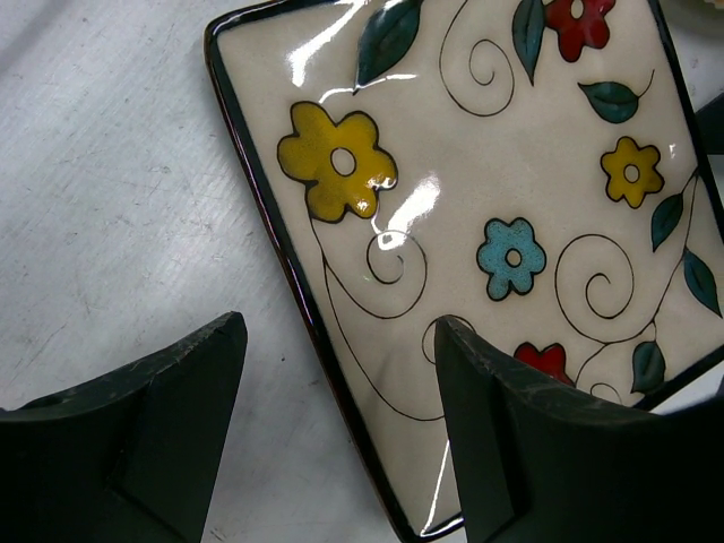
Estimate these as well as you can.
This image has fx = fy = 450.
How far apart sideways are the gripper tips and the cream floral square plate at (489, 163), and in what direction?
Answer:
64 millimetres to the right
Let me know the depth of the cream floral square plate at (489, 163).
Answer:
194 millimetres
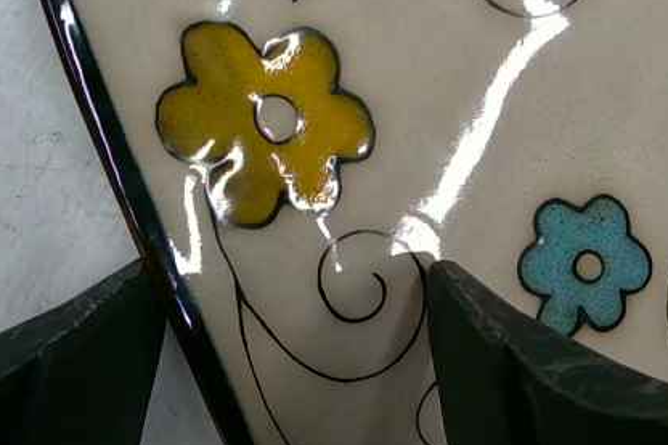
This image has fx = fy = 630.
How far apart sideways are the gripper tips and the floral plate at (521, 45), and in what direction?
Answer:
55 millimetres to the right
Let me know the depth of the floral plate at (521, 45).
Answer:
154 millimetres
